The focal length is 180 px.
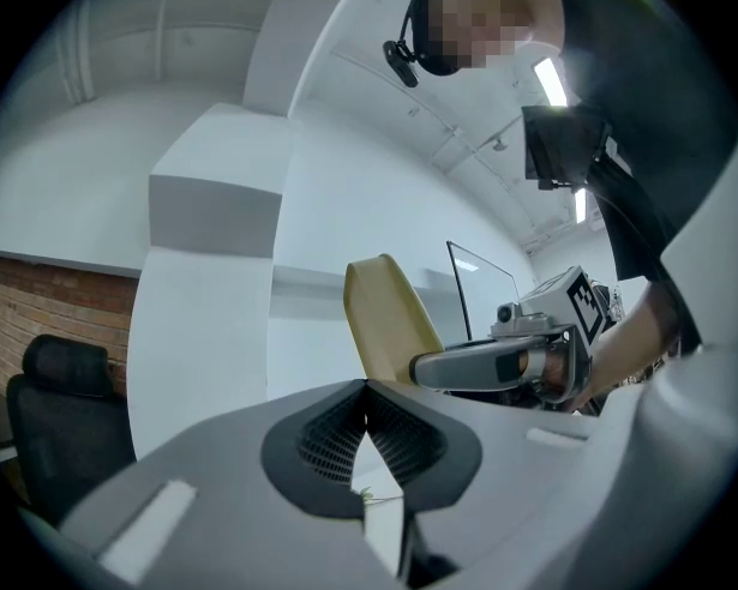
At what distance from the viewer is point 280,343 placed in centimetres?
64.3

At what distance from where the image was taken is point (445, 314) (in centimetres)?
118.7

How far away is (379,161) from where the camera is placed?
1147mm

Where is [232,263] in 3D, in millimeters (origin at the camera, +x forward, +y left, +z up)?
(461, 411, 94)

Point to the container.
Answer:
(389, 320)

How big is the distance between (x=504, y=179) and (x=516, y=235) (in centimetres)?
174.5

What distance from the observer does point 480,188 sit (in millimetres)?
2097

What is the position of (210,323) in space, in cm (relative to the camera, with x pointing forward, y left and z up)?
(39.2, 42.8, -7.9)

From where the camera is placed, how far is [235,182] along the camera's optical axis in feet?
1.22

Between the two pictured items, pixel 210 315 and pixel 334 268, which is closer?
pixel 210 315

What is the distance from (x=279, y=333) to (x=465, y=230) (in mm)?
1734

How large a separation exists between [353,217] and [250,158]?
1.658ft

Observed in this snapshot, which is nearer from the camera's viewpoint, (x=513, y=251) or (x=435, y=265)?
(x=435, y=265)

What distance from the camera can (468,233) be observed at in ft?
5.20

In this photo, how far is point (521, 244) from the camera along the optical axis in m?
3.35

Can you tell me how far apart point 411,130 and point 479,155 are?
33.82 inches

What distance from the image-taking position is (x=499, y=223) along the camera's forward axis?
2642mm

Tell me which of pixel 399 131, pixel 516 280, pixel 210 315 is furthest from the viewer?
pixel 516 280
